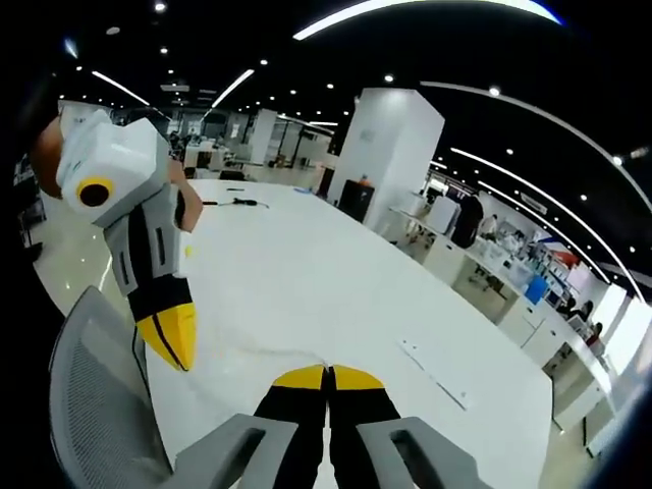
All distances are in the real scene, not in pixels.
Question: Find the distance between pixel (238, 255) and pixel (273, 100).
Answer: About 633.6 centimetres.

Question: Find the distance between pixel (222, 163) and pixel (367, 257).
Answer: About 531.5 centimetres.

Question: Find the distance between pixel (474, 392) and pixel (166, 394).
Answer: About 71.4 centimetres.

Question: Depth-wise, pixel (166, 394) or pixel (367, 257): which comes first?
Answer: Pixel (166, 394).

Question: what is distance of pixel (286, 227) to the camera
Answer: About 98.5 centimetres.

